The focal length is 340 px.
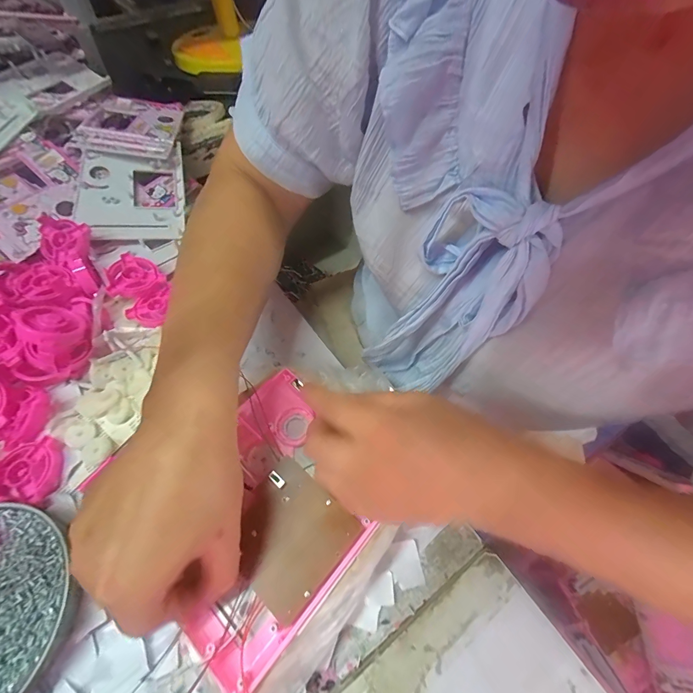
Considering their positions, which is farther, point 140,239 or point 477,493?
point 140,239

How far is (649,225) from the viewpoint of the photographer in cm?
15.1

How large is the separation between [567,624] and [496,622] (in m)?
0.471

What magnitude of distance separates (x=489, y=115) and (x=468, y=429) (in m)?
0.164

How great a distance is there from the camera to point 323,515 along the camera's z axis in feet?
0.786

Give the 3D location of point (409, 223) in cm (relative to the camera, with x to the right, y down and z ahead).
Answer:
(4.3, -8.4, 23.4)

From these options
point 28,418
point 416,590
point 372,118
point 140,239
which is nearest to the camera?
point 372,118

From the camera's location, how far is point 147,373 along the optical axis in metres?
0.324

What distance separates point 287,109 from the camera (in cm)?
22.5

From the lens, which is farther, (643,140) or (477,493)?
(477,493)

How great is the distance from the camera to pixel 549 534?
7.52 inches

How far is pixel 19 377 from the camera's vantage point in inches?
12.08

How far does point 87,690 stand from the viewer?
21.8 centimetres

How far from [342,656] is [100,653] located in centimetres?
16.0

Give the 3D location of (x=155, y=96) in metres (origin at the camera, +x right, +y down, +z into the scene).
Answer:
(-0.326, -0.427, 0.586)

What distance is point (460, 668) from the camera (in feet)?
0.722

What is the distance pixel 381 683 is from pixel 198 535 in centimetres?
15.6

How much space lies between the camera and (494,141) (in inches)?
6.85

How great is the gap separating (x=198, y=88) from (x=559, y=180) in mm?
712

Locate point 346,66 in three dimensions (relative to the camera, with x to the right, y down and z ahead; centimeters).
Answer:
(0.0, -16.6, 20.4)

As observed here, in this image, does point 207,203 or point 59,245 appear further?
point 59,245

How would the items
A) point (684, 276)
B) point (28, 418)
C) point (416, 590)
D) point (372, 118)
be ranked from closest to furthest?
point (684, 276) < point (372, 118) < point (416, 590) < point (28, 418)

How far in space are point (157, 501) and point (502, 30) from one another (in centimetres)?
26.9
